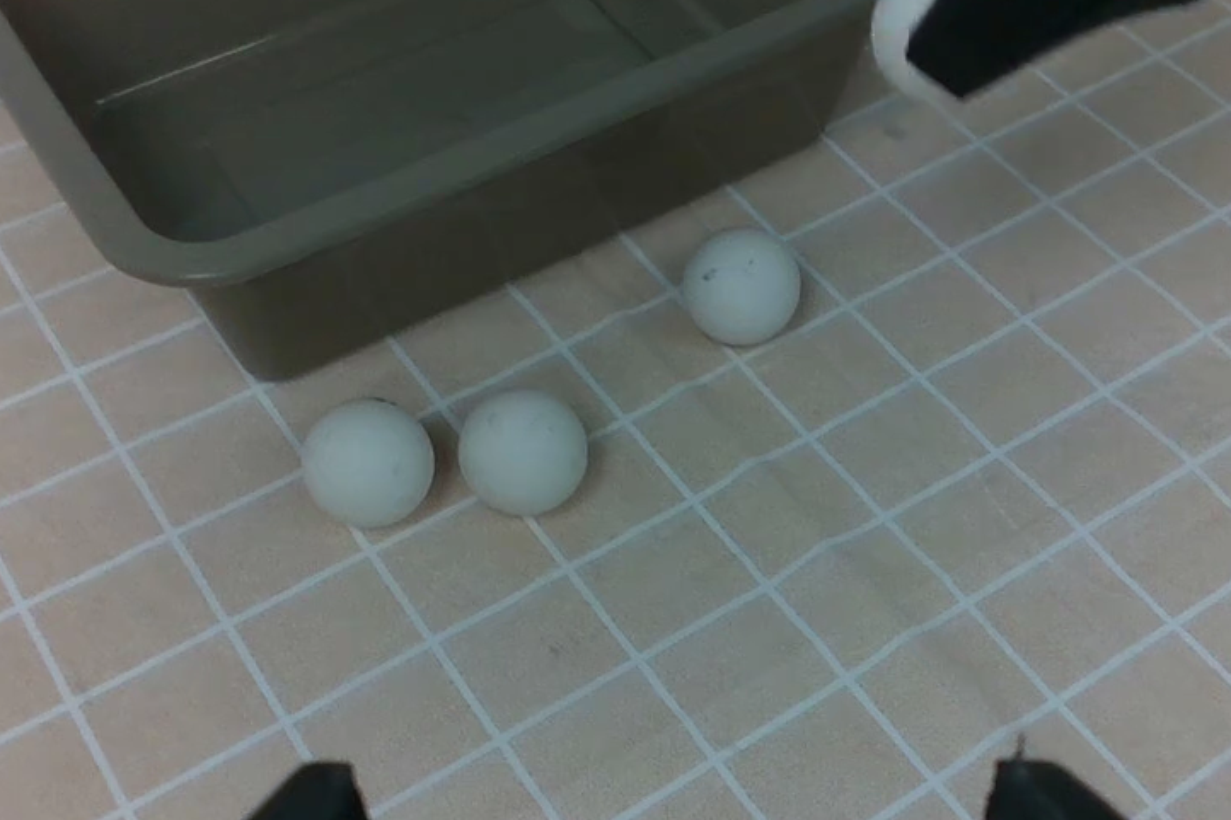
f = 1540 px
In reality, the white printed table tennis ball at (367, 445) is 0.039 meters wide.
